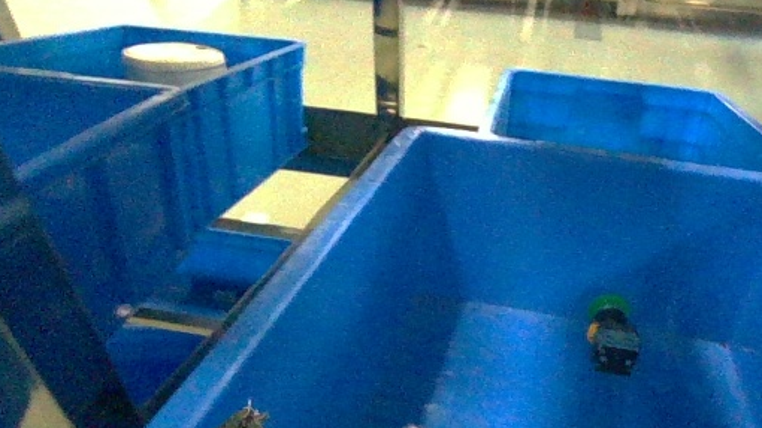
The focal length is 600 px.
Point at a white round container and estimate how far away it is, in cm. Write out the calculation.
Position in the image: (162, 63)
Endpoints: (124, 64), (224, 64)
Size in the image = 224 - 124 = 100 px
Actual size ≈ 14.0 cm
Depth = focal length * actual size / size in the image = 600 * 14.0 / 100 = 84.0 cm
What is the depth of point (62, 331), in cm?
27.6
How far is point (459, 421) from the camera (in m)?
0.474
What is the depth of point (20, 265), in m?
0.248
